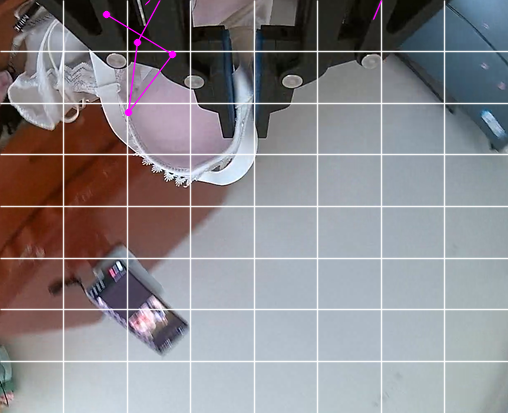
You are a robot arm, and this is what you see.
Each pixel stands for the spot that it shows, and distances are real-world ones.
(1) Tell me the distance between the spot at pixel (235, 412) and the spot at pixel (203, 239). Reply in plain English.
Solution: It's about 506 mm.
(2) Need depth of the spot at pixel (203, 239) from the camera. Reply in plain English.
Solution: Around 686 mm.
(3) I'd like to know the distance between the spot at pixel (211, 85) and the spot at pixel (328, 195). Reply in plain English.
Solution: Estimated: 771 mm.
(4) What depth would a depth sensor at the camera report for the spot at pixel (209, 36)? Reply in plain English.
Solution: 61 mm or so.
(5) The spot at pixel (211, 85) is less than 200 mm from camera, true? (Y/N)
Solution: Y.
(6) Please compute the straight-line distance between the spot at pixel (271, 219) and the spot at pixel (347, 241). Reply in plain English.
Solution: I get 252 mm.
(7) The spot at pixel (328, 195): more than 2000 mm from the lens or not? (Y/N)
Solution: N.
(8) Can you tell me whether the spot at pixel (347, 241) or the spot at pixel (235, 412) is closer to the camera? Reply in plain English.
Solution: The spot at pixel (235, 412), I think.
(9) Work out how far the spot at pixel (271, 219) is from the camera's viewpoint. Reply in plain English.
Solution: Depth: 740 mm.
